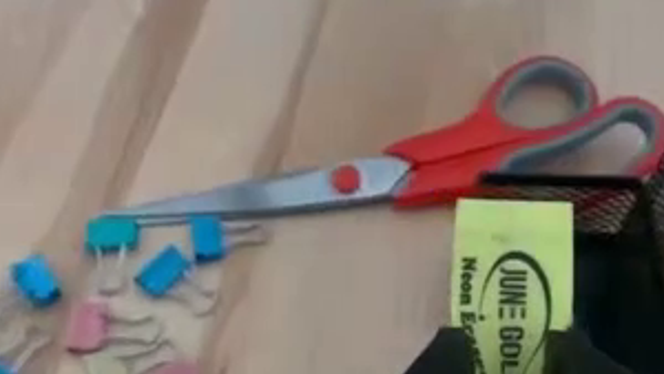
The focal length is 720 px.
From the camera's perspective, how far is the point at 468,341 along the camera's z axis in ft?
0.32

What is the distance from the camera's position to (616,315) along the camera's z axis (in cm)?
21.6

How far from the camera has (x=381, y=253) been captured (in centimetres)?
23.7

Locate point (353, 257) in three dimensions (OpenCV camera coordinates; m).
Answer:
(0.008, 0.024, 0.237)

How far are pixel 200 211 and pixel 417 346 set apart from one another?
0.09 meters

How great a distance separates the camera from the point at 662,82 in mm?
283

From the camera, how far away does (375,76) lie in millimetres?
285

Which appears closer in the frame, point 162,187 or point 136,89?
point 162,187

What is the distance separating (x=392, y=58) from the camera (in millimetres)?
291

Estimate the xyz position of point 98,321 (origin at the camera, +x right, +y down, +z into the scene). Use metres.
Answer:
(-0.068, 0.041, 0.221)

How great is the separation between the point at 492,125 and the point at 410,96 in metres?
0.04

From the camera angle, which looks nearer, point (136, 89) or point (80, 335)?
point (80, 335)

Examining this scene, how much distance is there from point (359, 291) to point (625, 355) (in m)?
0.09

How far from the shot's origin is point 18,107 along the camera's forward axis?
27.6 centimetres

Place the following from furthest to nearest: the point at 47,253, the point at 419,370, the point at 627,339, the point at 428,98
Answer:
the point at 428,98 > the point at 47,253 > the point at 627,339 > the point at 419,370

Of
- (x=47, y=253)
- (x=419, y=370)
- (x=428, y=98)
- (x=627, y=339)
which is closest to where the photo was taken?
(x=419, y=370)

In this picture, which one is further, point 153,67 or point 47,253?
point 153,67

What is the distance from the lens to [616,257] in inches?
8.83

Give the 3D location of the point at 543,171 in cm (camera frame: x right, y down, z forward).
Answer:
(7.7, -0.6, 25.3)

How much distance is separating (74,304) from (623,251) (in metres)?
0.17

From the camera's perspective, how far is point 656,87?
28.1cm

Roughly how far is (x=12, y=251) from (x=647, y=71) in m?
0.25

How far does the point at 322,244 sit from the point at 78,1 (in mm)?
152
